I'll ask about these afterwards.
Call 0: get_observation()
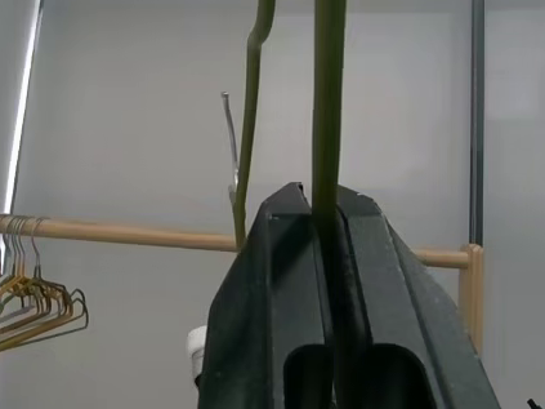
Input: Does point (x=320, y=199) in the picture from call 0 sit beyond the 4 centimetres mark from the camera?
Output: yes
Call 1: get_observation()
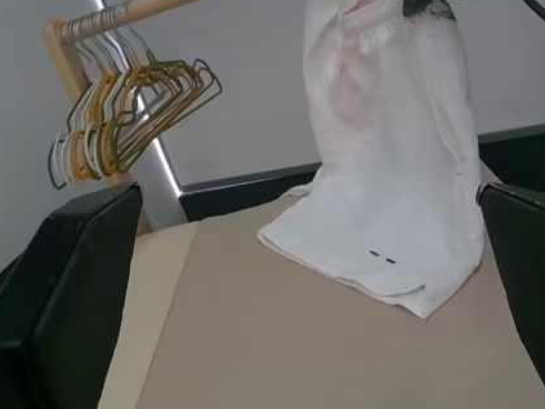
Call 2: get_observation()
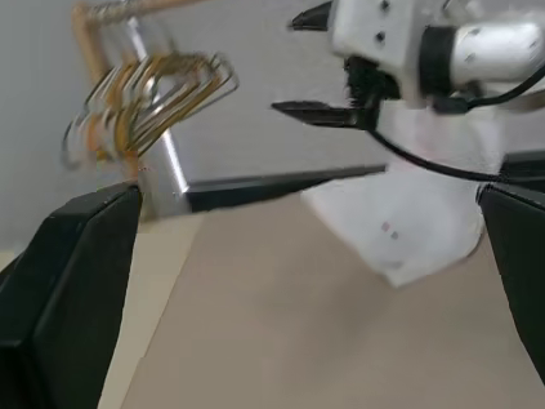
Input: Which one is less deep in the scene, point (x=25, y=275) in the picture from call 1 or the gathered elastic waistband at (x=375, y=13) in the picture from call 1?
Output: point (x=25, y=275) in the picture from call 1
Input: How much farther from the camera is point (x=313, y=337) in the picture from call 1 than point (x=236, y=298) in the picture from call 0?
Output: 36.6 centimetres
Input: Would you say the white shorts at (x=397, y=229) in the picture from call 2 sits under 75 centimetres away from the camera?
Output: yes
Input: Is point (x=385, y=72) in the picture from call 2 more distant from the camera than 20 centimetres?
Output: yes
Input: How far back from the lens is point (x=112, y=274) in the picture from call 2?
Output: 8.5 centimetres
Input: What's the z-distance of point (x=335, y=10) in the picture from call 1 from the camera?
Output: 58.2 centimetres
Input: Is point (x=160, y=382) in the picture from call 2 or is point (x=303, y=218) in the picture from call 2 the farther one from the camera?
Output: point (x=303, y=218) in the picture from call 2
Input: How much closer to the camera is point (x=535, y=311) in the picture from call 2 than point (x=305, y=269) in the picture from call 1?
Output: 44.9 centimetres
